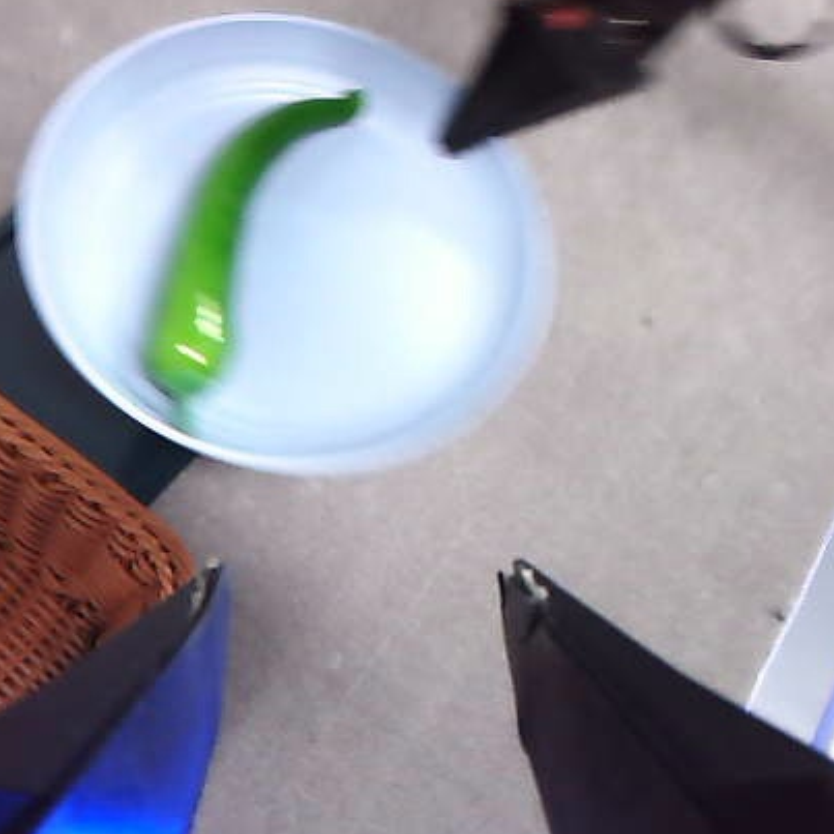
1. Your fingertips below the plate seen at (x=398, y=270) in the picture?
Yes.
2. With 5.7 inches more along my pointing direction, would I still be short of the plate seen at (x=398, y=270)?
Yes.
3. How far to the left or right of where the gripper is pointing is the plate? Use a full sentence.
The lateral offset of the plate from the gripper fingertips is 0.6 inches right.
